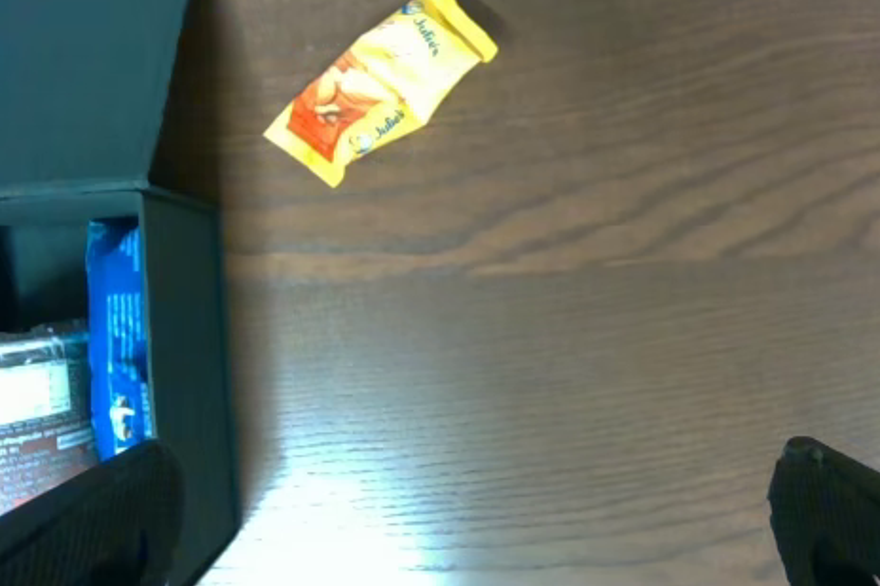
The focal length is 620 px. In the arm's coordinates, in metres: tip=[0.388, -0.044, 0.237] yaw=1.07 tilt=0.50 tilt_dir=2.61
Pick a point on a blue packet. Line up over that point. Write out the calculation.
Blue packet: pixel (122, 421)
Where the gripper would land: (462, 353)
Offset right in the picture ≈ -0.162 m
Offset up in the picture ≈ -0.031 m
Picture right, in the arm's axes = (cos(yaw), sin(yaw)) = (cos(1.07), sin(1.07)) = (0.480, 0.877)
Picture up, in the arm's axes = (-sin(yaw), cos(yaw)) = (-0.877, 0.480)
Move = offset right × picture right + offset up × picture up = -0.162 × (0.480, 0.877) + (-0.031) × (-0.877, 0.480) = (-0.051, -0.157) m
Target = tip + move = (0.388, -0.044) + (-0.051, -0.157) = (0.337, -0.201) m
Distance to move = √((-0.051)² + (-0.157)²) = 0.165 m
Already lined up (within 0.02 m)? 0.165 ≥ 0.02, so no
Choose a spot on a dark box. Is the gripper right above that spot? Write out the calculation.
Dark box: pixel (25, 14)
Where the gripper would land: (462, 353)
Offset right in the picture ≈ -0.226 m
Offset up in the picture ≈ 0.174 m
Picture right, in the arm's axes = (cos(yaw), sin(yaw)) = (cos(1.07), sin(1.07)) = (0.480, 0.877)
Picture up, in the arm's axes = (-sin(yaw), cos(yaw)) = (-0.877, 0.480)
Move = offset right × picture right + offset up × picture up = -0.226 × (0.480, 0.877) + 0.174 × (-0.877, 0.480) = (-0.261, -0.115) m
Target = tip + move = (0.388, -0.044) + (-0.261, -0.115) = (0.127, -0.159) m
Distance to move = √((-0.261)² + (-0.115)²) = 0.285 m
Lined up (within 0.02 m)? 0.285 ≥ 0.02, so no
